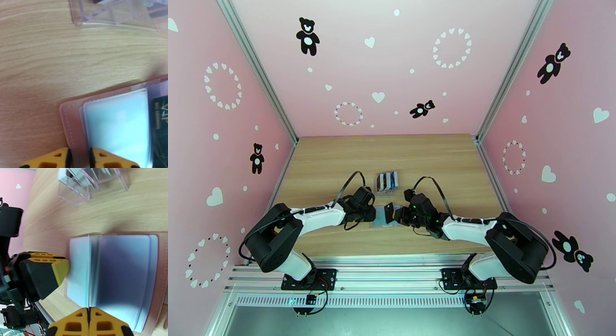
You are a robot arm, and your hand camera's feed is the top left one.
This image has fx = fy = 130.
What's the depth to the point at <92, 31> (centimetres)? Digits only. 9.1
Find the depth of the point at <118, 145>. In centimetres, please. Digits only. 9.7
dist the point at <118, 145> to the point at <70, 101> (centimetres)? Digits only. 5.6
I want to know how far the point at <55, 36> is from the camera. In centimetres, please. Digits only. 8.3
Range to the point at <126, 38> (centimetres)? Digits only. 10.1
